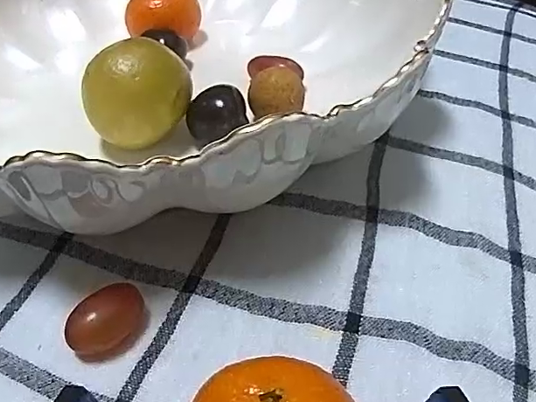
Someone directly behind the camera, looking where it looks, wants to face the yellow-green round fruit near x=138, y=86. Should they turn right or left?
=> left
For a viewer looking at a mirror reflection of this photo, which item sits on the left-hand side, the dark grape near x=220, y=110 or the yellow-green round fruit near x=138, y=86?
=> the dark grape
